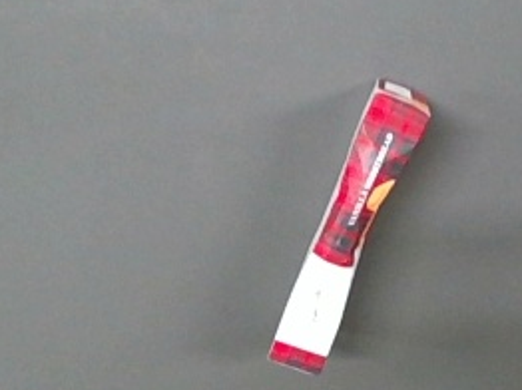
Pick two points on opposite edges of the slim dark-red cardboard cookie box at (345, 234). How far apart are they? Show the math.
Real size ≈ 22.0 cm
Edges: (289, 365), (408, 89)
Apparent size = √((408 − 289)² + (365 − 89)²) = 301 px
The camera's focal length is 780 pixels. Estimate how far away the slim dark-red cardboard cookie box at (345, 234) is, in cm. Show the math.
Distance = focal length × real size / apparent size = 780 × 22.0 / 301 = 57.0 cm
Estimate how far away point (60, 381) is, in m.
0.661
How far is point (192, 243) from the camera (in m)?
0.622
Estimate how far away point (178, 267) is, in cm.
62.8
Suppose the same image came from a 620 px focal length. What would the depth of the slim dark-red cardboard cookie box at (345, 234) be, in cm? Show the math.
Distance = focal length × real size / apparent size = 620 × 22.0 / 301 = 45.3 cm
